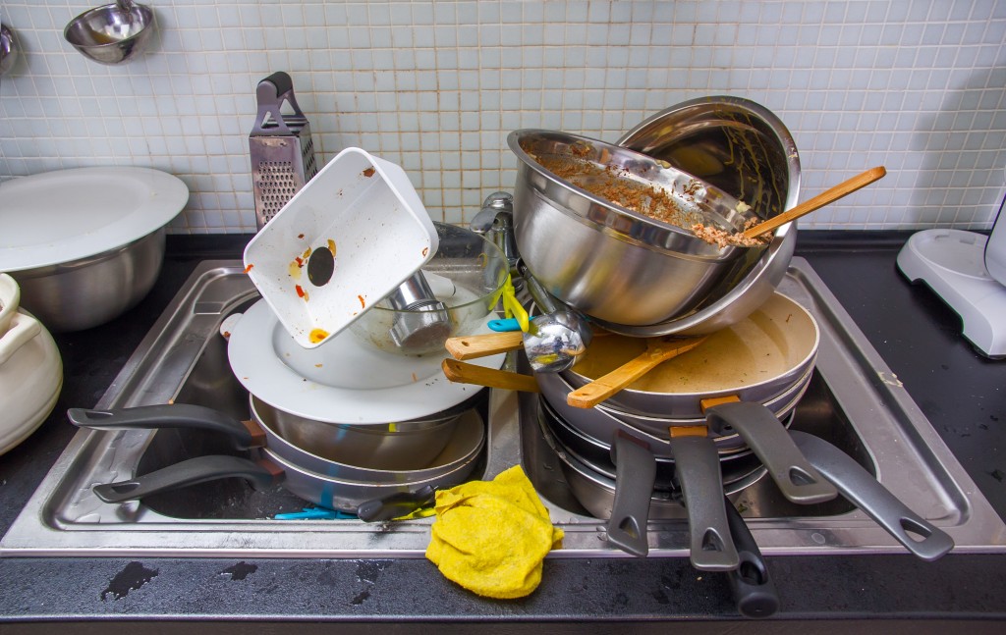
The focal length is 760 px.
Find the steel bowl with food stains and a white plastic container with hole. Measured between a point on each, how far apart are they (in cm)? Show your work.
Steel bowl with food stains: at (620, 228), depth: about 70.8 cm
White plastic container with hole: at (341, 246), depth: about 82.3 cm
Difference across the image: about 28.3 cm
Depth difference = 82.3 - 70.8 = 11.5 cm
Total distance = sqrt(difference across the image^2 + depth difference^2) = sqrt(28.3^2 + 11.5^2) = 30.5 cm
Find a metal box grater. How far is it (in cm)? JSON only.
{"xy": [279, 148], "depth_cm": 95.6}
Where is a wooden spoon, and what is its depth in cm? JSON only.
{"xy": [817, 201], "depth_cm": 68.7}
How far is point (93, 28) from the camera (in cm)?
95.7
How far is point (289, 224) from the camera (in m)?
0.825
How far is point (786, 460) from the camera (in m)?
0.637
